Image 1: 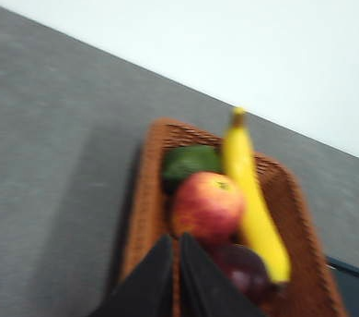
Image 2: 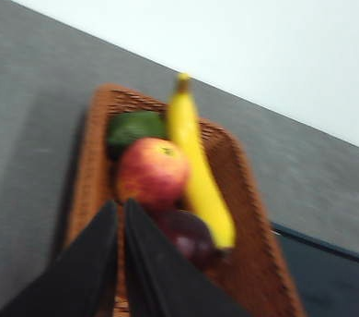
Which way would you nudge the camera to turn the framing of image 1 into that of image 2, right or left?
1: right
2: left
1

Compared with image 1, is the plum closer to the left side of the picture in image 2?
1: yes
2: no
1

